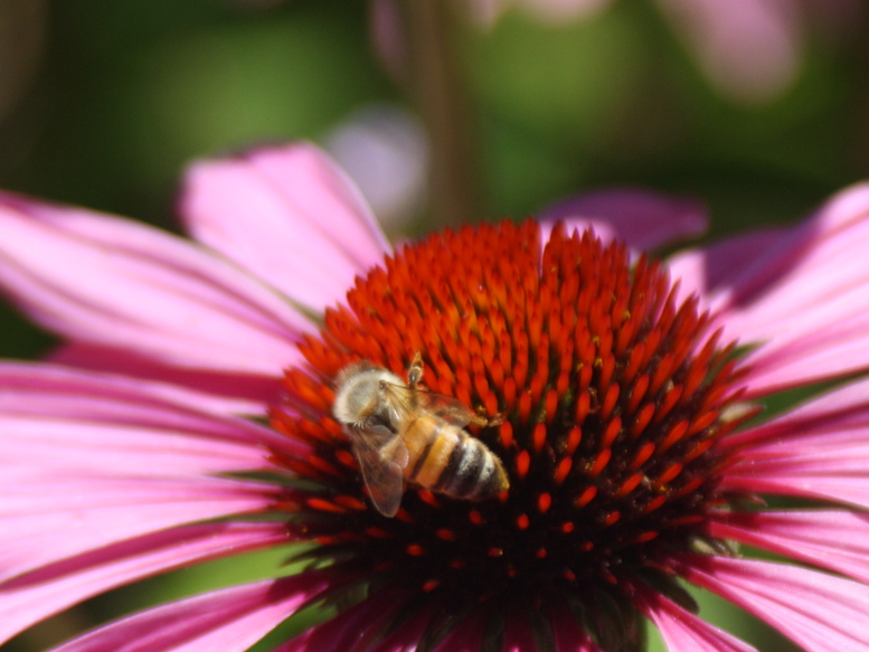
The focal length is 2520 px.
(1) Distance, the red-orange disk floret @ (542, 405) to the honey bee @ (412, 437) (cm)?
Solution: Around 1.4 cm, point to point.
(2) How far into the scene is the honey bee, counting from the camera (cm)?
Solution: 17.3 cm.
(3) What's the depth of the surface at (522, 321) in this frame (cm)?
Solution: Around 18.3 cm.
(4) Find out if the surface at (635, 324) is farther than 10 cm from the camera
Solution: Yes.
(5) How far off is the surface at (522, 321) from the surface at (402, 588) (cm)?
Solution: Somewhere around 2.1 cm.
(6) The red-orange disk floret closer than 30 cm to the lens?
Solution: Yes.
